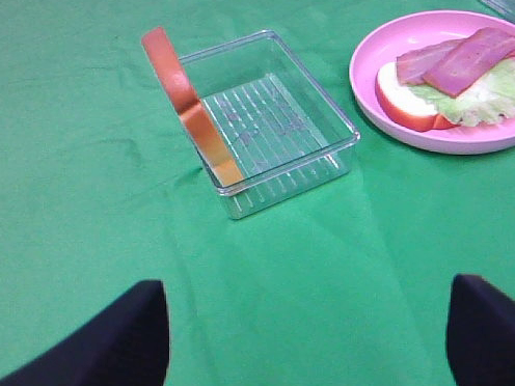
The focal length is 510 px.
How far are you from the plate at (463, 141)? Measure from the fingertips.

370 mm

Should the hand be moved left or right to match up with the bread at (399, 101)?

right

Given the gripper's current pointing direction, how far ahead of the fingertips is the bread at (399, 101)?

393 mm

